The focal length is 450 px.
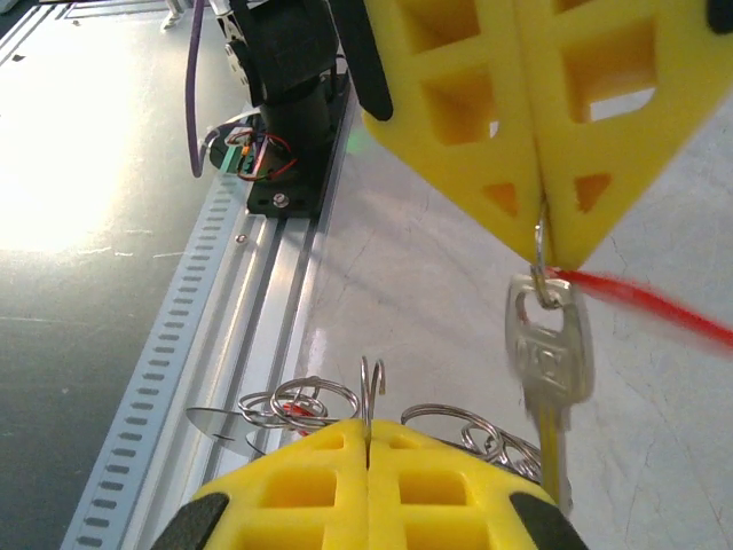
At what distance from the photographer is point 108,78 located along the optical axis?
58.4 centimetres

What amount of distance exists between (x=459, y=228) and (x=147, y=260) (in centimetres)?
27.8

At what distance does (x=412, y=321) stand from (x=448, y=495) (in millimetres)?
263

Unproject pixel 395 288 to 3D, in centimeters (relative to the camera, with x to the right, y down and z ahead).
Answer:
(2.7, 0.9, 35.1)

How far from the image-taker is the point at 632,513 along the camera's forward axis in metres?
0.249

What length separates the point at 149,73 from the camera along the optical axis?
0.574 metres

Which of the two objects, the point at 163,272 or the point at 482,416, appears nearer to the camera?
the point at 482,416

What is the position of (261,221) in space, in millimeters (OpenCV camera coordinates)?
(-90, -50, 409)

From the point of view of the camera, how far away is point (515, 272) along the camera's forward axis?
1.124ft

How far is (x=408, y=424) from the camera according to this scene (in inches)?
11.58

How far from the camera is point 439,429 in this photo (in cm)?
28.9

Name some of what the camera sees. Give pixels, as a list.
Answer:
- silver key [550, 350]

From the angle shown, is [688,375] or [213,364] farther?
[213,364]

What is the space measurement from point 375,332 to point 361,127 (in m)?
0.231

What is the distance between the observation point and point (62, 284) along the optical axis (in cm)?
40.4

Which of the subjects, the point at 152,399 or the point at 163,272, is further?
the point at 163,272

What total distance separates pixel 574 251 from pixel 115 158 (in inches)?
21.07

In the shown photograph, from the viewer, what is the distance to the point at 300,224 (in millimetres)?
402
